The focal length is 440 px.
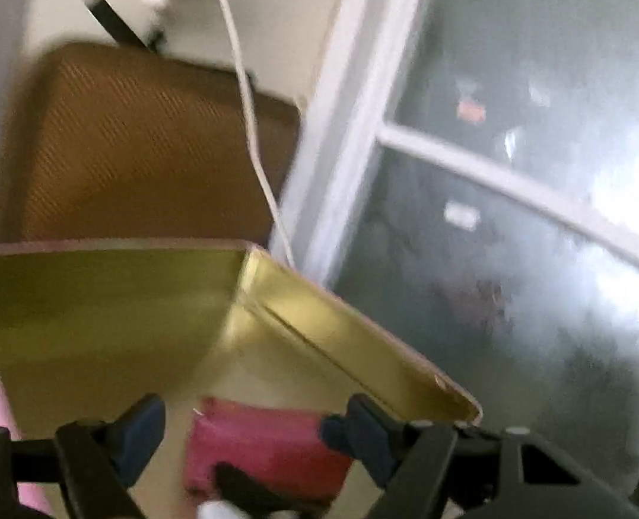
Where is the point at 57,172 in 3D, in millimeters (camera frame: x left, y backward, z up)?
(226, -335, 82)

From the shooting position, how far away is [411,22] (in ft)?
1.574

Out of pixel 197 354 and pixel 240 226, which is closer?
pixel 197 354

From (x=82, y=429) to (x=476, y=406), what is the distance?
0.973ft

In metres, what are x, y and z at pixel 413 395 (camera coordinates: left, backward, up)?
(-0.082, -0.359, -0.114)

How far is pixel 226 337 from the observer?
414mm

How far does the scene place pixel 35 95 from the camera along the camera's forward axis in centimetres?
29.3

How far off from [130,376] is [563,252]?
419 mm

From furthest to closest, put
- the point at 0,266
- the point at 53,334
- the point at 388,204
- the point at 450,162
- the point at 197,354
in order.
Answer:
the point at 388,204
the point at 450,162
the point at 197,354
the point at 53,334
the point at 0,266

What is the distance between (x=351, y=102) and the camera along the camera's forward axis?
1.759 feet

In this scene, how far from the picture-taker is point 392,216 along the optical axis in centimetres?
52.8

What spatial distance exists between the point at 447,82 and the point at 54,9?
0.412 m

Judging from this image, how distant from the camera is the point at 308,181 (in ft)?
1.894

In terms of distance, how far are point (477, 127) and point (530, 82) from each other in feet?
0.271

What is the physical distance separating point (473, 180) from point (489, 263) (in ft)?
0.295

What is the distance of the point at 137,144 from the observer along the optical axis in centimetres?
38.4

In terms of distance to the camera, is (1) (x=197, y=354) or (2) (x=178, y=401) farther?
(1) (x=197, y=354)

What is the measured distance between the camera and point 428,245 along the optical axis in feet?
1.640

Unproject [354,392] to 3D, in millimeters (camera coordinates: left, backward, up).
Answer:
(-34, -395, -121)

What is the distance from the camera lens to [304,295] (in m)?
0.440

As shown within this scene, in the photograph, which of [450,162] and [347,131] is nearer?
[450,162]

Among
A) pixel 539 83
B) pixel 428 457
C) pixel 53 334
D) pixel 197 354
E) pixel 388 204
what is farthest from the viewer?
pixel 388 204

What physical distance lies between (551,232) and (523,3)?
25.9cm
